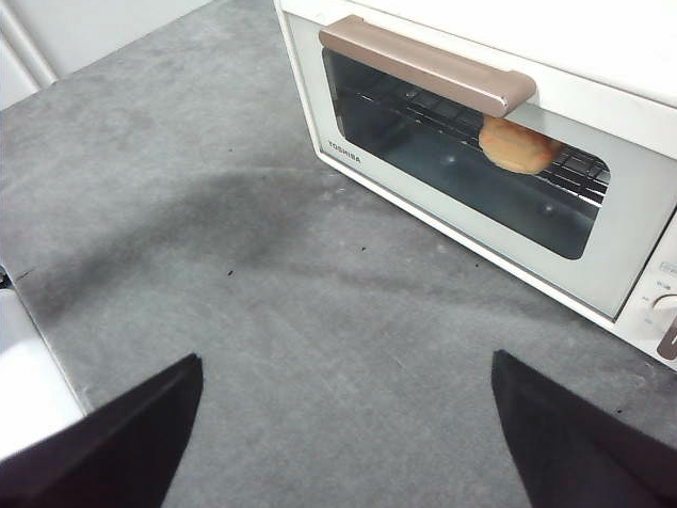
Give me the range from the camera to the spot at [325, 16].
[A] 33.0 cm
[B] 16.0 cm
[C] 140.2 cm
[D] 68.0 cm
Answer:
[A]
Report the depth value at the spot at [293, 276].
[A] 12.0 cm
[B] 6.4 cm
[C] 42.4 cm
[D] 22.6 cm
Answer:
[C]
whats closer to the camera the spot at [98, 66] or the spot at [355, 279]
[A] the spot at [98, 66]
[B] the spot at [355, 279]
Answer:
[B]
